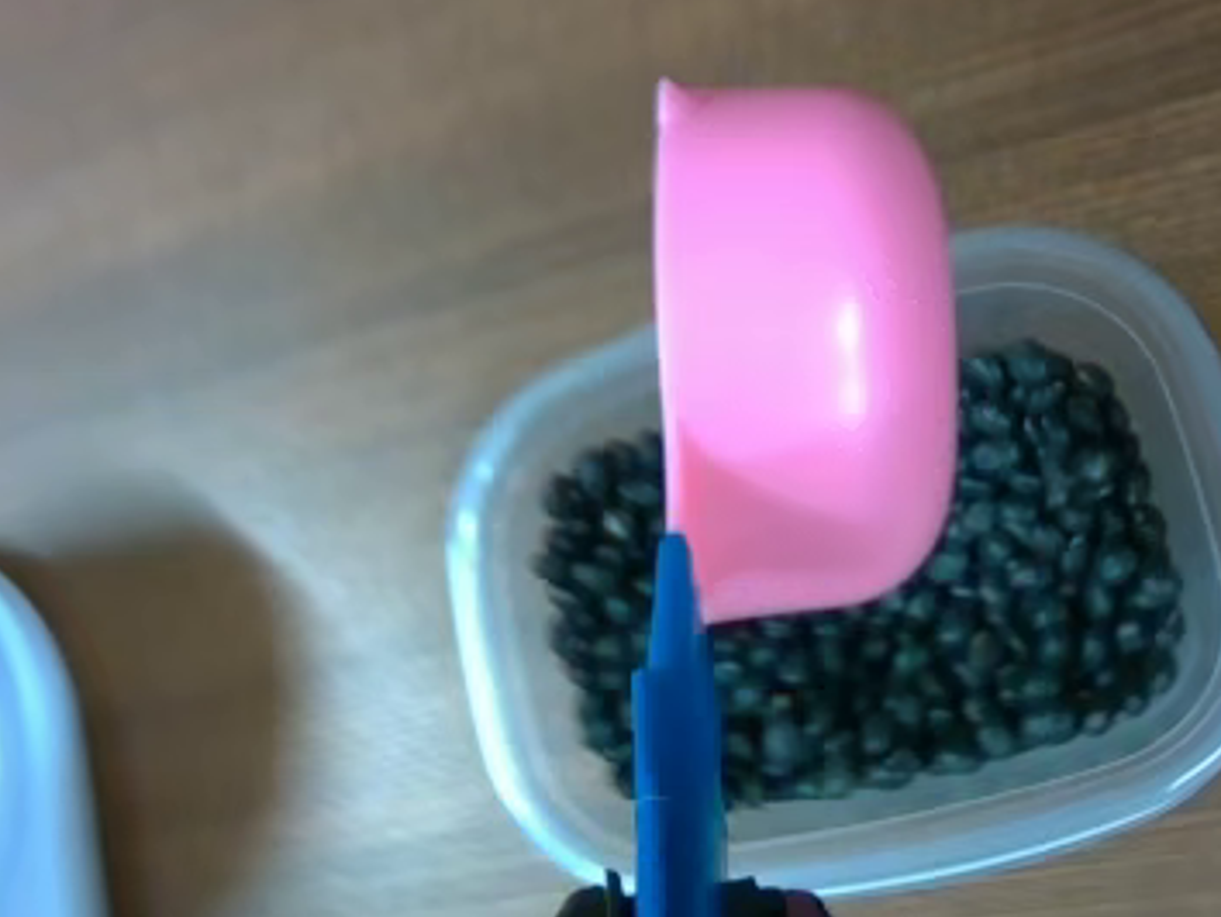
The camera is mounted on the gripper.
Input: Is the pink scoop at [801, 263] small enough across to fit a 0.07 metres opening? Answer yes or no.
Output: Yes
